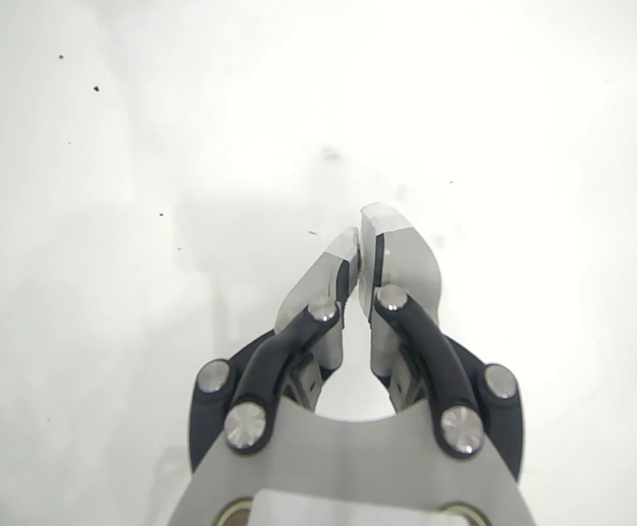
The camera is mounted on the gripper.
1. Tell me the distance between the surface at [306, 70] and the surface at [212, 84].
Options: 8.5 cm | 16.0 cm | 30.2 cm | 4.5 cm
4.5 cm
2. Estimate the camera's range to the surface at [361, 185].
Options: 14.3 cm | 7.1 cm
14.3 cm
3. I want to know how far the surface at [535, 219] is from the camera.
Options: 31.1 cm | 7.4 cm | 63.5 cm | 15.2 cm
15.2 cm
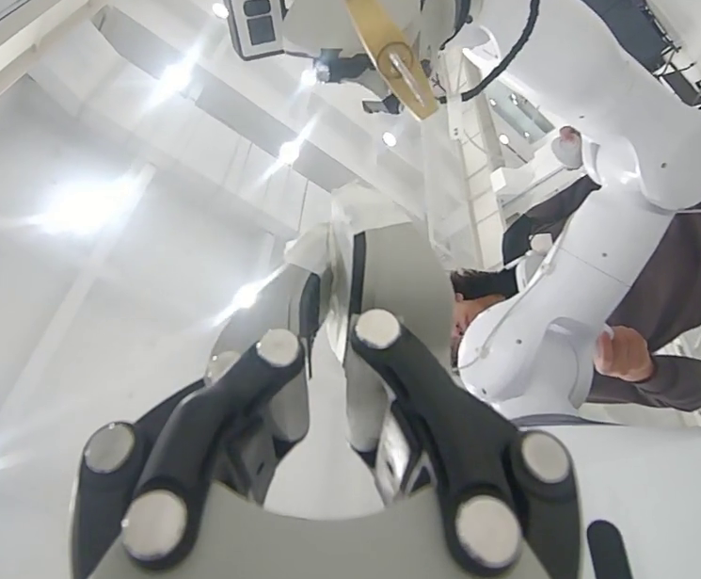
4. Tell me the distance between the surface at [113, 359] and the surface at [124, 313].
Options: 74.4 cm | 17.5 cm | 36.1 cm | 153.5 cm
36.1 cm
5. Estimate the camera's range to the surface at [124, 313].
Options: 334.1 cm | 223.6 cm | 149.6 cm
334.1 cm
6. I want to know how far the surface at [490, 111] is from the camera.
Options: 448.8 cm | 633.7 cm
633.7 cm
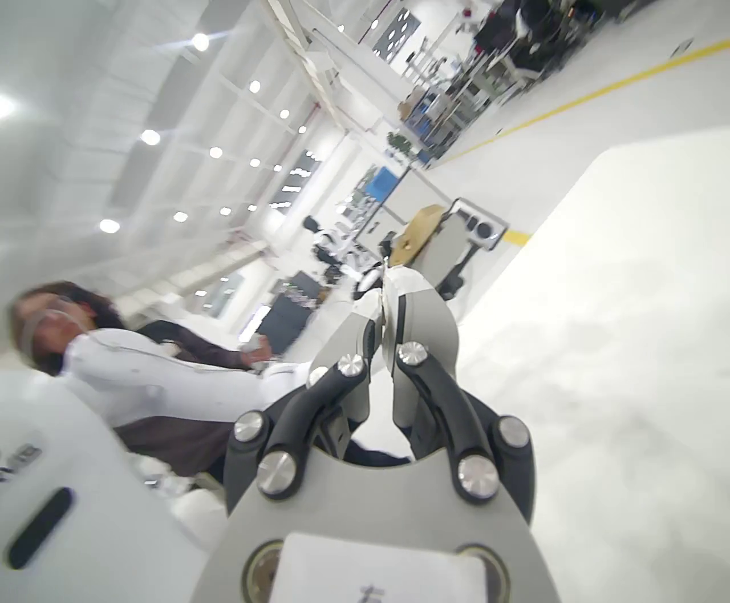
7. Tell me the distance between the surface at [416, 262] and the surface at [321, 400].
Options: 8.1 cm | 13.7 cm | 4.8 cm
13.7 cm
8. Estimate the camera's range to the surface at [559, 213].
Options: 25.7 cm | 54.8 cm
54.8 cm
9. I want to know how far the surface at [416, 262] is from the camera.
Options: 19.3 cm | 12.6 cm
19.3 cm
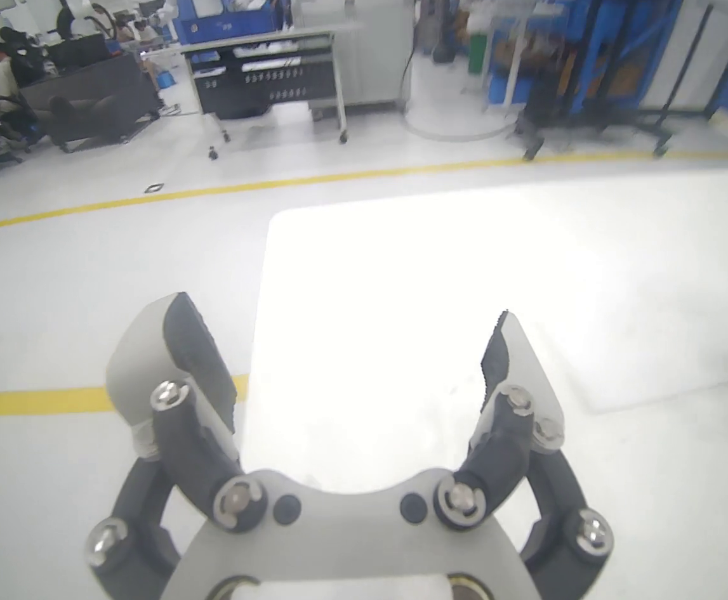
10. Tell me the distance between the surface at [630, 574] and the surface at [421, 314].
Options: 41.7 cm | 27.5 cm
27.5 cm
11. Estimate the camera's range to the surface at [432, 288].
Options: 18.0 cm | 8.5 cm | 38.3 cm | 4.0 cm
38.3 cm
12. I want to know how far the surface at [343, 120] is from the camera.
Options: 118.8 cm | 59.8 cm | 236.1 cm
236.1 cm
